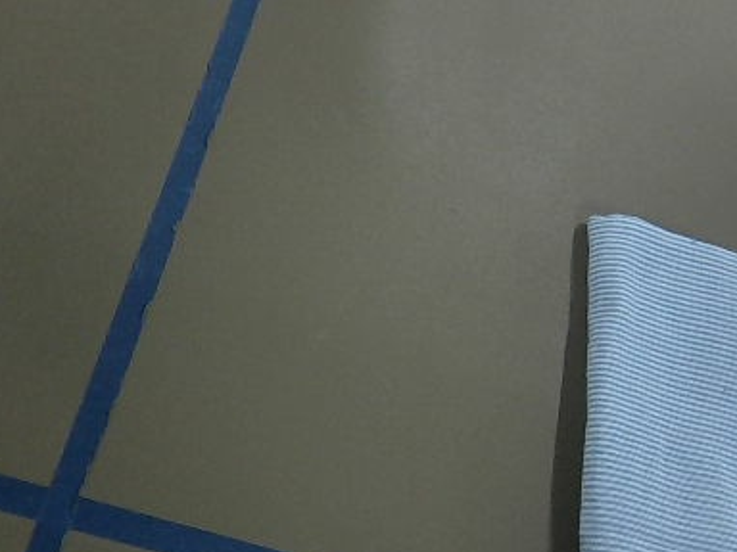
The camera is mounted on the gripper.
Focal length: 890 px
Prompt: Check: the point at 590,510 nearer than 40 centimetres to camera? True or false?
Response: true

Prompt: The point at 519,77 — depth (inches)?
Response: 15.7 inches

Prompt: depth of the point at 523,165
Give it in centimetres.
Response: 38.3 centimetres

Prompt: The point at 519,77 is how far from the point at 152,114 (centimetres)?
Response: 16.6 centimetres

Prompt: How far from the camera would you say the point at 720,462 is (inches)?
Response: 14.6 inches

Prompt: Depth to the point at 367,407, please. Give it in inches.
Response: 12.6 inches

